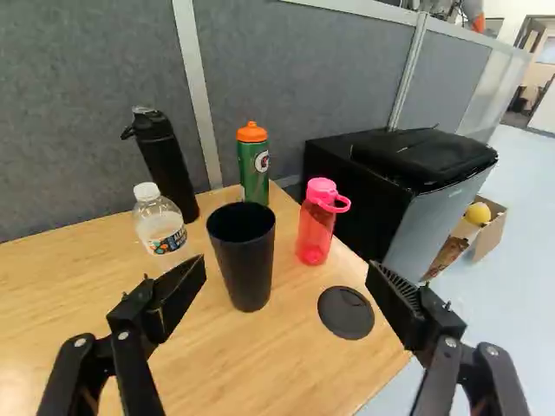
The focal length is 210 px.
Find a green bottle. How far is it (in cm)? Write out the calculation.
Pixel: (249, 185)
Edges: (239, 164), (269, 162)
Apparent size = sqrt((269 - 239)**2 + (164 - 162)**2) = 30 px
Actual size ~ 7.1 cm
Depth = focal length * actual size / apparent size = 210 * 7.1 / 30 = 49.7 cm
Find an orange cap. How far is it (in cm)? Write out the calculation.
Pixel: (252, 133)
Edges: (236, 131), (266, 131)
Apparent size = 266 - 236 = 30 px
Actual size ~ 6.6 cm
Depth = focal length * actual size / apparent size = 210 * 6.6 / 30 = 46.2 cm
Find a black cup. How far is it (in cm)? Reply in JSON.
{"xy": [245, 273], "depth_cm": 27.2}
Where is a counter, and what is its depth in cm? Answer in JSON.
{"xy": [259, 372], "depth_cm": 27.8}
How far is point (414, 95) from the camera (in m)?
0.941
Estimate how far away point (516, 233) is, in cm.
154.8
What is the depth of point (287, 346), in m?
0.304
